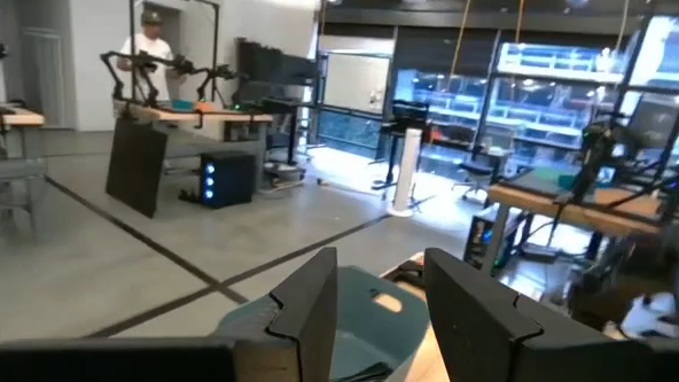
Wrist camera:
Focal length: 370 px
(1) Can you tell how far pixel [242, 162] is from the camera? Answer in centimeters. Round it. Spell it out.
Solution: Three hundred thirty-four centimetres.
(2) Estimate depth: pixel [650, 36]. Answer in centimeters. Round it. Spell it out.
Solution: Three hundred fifty-five centimetres.
(3) Tell me the distance from the viewpoint to pixel [499, 263]. Answer in centimeters. Round it. Spell it out.
Solution: Two hundred fifty-two centimetres.
(4) I need to know: is pixel [100, 203] nearer the camera than pixel [52, 139] is?
Solution: Yes.
